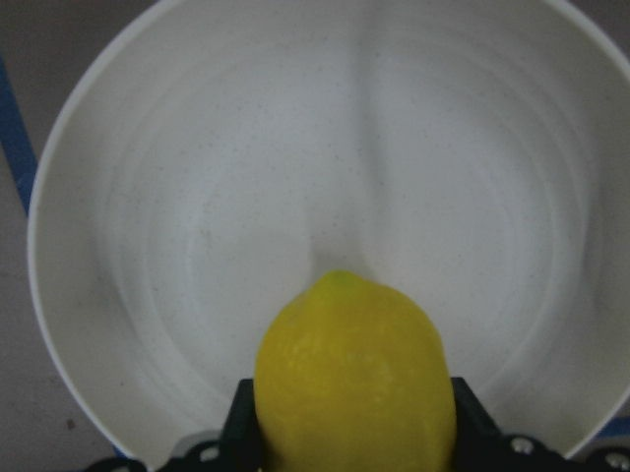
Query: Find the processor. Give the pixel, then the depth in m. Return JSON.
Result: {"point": null, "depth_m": null}
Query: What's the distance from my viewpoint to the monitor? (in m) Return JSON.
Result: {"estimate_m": null}
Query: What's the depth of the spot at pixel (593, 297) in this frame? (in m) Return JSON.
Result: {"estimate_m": 0.159}
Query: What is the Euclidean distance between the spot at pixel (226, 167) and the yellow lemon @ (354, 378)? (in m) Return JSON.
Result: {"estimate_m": 0.078}
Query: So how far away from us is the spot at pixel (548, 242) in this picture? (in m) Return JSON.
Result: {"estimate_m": 0.158}
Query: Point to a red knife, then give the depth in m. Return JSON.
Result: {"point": null, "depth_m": null}
